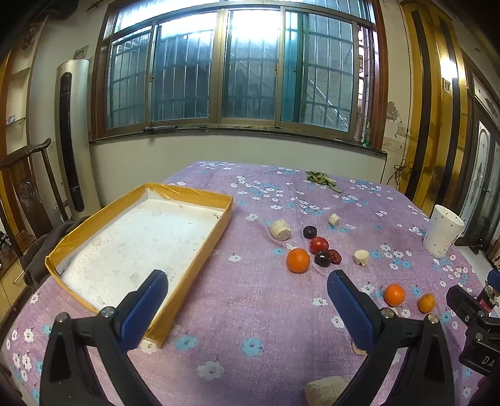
Input: checking depth order, the yellow tray seen at [169, 229] or the red tomato seen at [318, 244] nearer the camera? Reply in plain English.
Output: Between the red tomato seen at [318, 244] and the yellow tray seen at [169, 229], the nearer to the camera turns out to be the red tomato.
Input: Looking at the picture, what's the actual width of the orange seen at [297, 258], in mm? Reply in plain English.
Output: To fit around the orange seen at [297, 258], the fingers should spread 34 mm.
Input: Find the distance between the orange seen at [297, 258] and the camera. I need it in mm. Reply in plain English.
Output: Measured from the camera, the orange seen at [297, 258] is 257 mm away.
Input: How far from the red tomato seen at [318, 244] is the yellow tray seen at [169, 229], in mm? Reply in plain English.
Output: A string stretched from the yellow tray seen at [169, 229] to the red tomato seen at [318, 244] would measure 265 mm.
